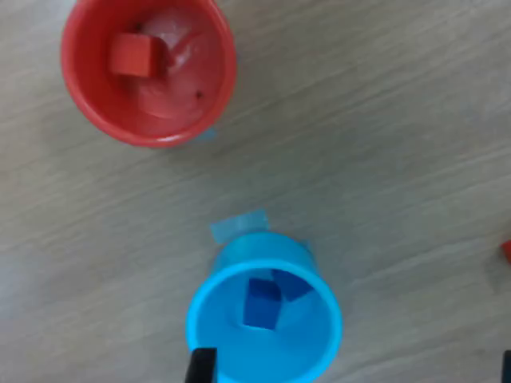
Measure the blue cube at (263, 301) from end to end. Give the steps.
True size ~ 3.5 cm
Edges: (259, 327), (267, 280)
Size in the image = sqrt((267 - 259)**2 + (327 - 280)**2) = 48 px
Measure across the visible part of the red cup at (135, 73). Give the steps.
True size ~ 9.4 cm
Edges: (63, 73), (235, 73)
Size in the image = 235 - 63 = 172 px
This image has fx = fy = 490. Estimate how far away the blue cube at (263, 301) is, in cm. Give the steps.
Distance from the camera = focal length * true size / size in the image = 490 * 3.5 / 48 = 35.7 cm
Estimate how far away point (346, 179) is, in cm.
36.2
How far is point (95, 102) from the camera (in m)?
0.28
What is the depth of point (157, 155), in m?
0.36
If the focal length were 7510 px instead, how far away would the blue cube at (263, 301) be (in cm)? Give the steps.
Distance from the camera = focal length * true size / size in the image = 7510 * 3.5 / 48 = 547.6 cm
